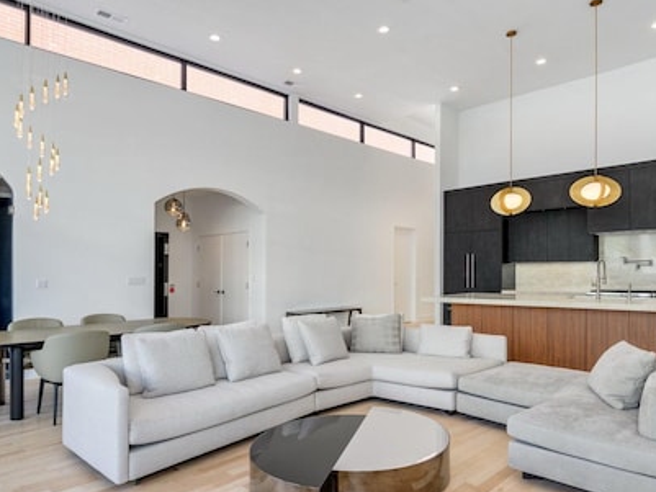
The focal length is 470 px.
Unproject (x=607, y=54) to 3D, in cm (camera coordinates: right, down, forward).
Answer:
(402, -273, 698)

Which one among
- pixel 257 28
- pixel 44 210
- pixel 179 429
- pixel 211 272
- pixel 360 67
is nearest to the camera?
pixel 179 429

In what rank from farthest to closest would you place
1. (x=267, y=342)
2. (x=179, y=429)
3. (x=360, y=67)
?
(x=360, y=67) > (x=267, y=342) > (x=179, y=429)

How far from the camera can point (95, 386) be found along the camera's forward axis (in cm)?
289

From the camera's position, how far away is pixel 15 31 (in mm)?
5692

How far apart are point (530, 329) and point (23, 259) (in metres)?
6.07

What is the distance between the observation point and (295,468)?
2438 millimetres

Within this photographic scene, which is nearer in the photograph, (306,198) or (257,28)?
(257,28)

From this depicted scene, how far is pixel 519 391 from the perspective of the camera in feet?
11.9

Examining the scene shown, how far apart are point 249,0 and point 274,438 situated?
16.2 ft

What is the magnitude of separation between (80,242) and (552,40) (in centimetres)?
671

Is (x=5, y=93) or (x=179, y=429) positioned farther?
(x=5, y=93)

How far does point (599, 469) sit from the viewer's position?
8.37ft

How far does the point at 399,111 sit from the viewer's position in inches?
376

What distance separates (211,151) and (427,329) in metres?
4.34

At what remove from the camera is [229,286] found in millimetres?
8852

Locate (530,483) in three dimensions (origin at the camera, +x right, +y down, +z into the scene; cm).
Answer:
(124, 145, 282)

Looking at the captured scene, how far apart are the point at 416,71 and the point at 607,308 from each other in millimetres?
4501

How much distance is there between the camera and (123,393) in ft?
8.92

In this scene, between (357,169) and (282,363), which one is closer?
(282,363)

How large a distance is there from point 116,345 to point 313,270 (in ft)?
14.2

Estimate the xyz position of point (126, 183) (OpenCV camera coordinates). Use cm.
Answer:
(-269, -82, 633)

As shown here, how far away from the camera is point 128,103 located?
6383mm
